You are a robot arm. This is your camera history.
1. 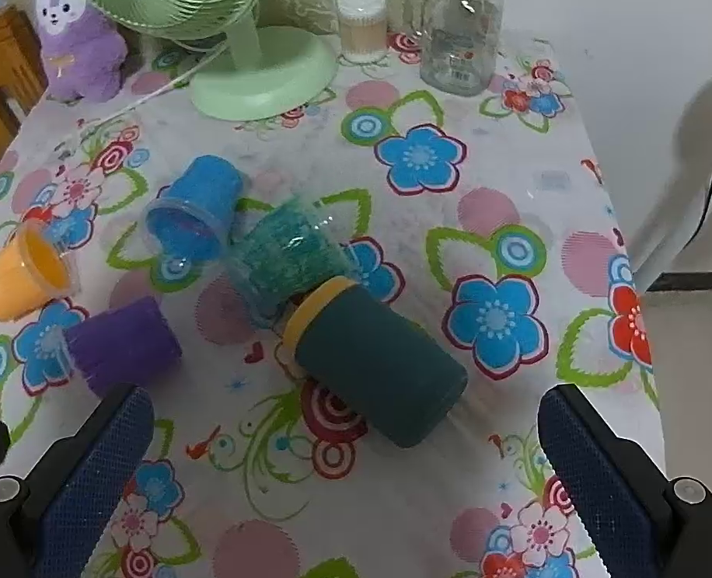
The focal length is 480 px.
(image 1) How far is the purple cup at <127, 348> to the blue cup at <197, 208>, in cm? Estimated: 11.5 cm.
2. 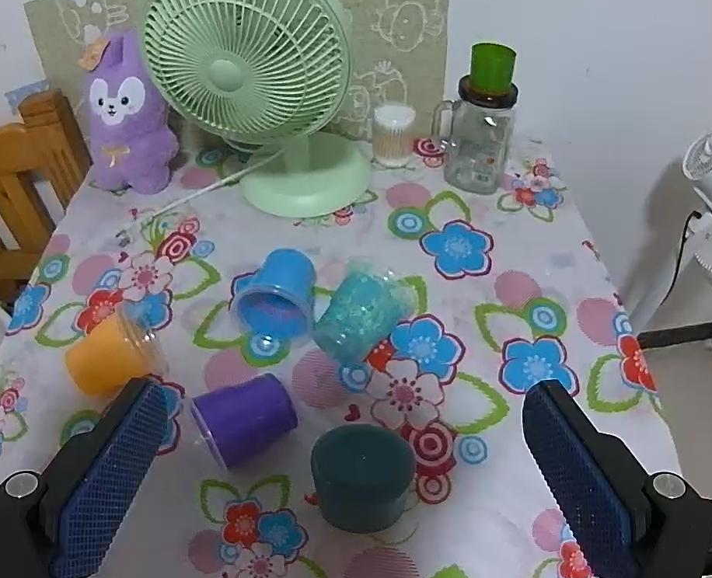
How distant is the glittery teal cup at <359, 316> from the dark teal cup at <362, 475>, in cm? roughly 16.6 cm
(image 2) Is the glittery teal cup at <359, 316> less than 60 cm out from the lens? Yes
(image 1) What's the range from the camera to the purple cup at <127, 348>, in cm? Around 29.3 cm.
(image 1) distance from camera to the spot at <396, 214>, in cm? The depth is 40.0 cm.
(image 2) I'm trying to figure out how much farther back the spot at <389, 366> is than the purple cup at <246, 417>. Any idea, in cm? 9.5 cm, approximately.
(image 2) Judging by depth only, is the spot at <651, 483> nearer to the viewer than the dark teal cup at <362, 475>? Yes
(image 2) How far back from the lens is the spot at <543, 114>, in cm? 66.9 cm.
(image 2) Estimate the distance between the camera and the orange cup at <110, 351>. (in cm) The orange cup at <110, 351> sits about 38.6 cm away.
